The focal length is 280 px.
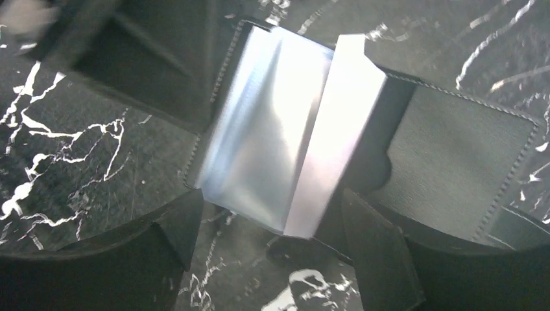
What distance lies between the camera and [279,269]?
0.169 metres

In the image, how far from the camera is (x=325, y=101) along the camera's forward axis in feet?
0.466

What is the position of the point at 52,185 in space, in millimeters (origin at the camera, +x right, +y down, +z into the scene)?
(-146, 18, 182)

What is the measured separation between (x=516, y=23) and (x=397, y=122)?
0.241ft

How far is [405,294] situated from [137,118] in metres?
0.163

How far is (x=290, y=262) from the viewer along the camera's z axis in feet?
0.551

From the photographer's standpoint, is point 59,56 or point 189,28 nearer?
point 59,56

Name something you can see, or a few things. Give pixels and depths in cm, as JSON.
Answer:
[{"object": "holder", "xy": [461, 162], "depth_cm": 14.8}, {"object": "cards", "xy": [286, 136], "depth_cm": 14.6}]

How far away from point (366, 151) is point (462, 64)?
0.217 ft

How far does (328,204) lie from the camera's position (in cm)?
15.4

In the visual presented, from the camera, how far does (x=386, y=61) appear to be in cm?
14.8

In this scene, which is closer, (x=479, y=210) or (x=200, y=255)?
(x=479, y=210)

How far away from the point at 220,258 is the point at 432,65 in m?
0.163

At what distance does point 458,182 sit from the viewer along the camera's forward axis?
148 millimetres

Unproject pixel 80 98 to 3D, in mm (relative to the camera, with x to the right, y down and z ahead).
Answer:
(-121, -37, 172)

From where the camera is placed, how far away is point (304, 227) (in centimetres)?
15.7

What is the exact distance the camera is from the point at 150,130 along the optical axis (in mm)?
169

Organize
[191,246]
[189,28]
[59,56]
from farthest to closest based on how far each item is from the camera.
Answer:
[191,246] > [189,28] > [59,56]
